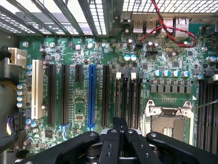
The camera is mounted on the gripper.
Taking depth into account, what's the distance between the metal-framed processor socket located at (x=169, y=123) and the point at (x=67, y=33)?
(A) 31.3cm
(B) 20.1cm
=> (B)
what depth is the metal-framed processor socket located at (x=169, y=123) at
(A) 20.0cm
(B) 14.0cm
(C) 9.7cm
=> (A)
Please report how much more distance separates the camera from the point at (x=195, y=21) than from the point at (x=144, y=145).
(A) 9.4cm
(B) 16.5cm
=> (A)
